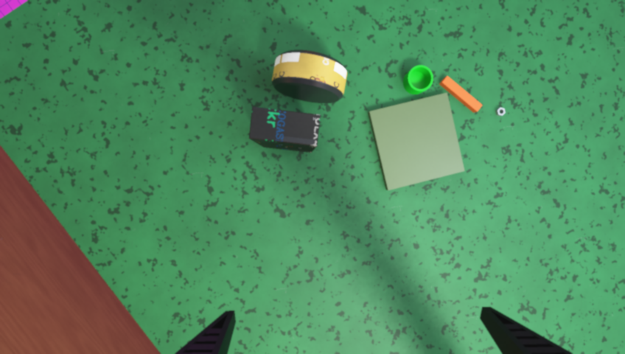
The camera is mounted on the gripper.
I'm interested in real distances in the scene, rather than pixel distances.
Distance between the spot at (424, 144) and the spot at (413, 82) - 3.4 inches
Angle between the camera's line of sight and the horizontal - 87°
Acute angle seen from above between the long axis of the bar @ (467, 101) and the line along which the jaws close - 39°
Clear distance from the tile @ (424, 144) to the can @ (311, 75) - 1.9 inches
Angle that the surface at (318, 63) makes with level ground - 9°
